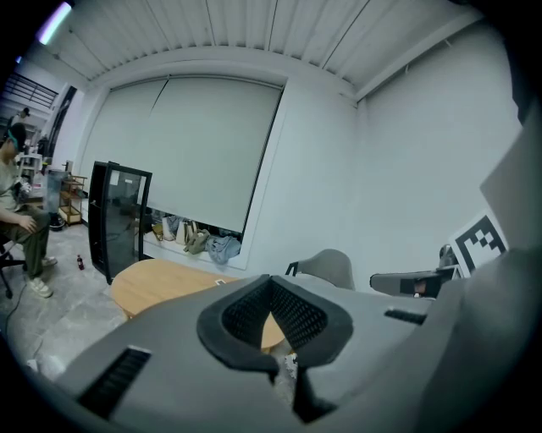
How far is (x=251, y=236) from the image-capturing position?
1251 millimetres

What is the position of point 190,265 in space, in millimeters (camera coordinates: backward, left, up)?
(-1202, 871, -569)

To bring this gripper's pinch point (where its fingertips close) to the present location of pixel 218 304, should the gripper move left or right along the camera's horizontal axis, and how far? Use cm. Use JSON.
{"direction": "left", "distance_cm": 3.8}

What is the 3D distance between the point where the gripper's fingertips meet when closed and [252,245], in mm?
1202

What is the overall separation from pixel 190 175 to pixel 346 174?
70.69 inches

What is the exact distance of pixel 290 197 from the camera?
1.273 metres

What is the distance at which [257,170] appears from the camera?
4.506 ft

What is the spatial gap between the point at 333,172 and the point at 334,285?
3.739ft

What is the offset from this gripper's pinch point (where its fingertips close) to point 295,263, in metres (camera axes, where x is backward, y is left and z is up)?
(-0.881, -0.188, -0.352)

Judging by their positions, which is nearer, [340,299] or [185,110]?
[340,299]

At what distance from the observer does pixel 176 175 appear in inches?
49.17

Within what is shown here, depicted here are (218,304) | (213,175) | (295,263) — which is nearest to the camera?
(218,304)

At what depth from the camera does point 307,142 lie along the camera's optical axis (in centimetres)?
125.0

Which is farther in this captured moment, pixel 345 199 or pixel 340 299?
pixel 345 199

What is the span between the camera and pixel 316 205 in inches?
51.83

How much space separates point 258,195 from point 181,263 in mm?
1125

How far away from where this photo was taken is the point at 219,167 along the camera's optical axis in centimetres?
131.3

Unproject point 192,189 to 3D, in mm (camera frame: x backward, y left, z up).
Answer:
(-1297, 884, 282)

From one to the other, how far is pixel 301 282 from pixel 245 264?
1.306m

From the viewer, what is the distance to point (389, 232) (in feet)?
2.832

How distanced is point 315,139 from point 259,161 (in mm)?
675

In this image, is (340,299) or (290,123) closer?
(340,299)

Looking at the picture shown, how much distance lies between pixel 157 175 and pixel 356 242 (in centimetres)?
237.4

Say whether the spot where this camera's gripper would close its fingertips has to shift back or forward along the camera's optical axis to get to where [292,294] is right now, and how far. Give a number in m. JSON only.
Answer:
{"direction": "back", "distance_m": 0.034}

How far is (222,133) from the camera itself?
1.271 metres

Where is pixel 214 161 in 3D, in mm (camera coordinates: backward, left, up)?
(-1298, 628, 591)

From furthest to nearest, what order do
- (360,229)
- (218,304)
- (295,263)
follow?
(360,229), (295,263), (218,304)
